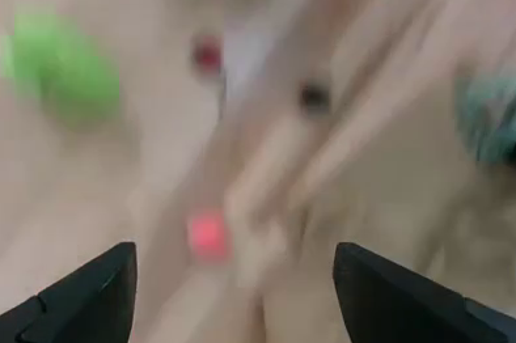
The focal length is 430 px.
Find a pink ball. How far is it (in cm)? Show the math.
Location: (207, 224)
Edge pixels: (206, 212), (210, 260)
Size in the image = sqrt((210 - 206)^2 + (260 - 212)^2) = 48 px
Physical size ≈ 3.8 cm
Depth = focal length * physical size / size in the image = 430 * 3.8 / 48 = 34.0 cm
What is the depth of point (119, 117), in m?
0.310
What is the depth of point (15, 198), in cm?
29.7
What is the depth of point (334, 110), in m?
0.350
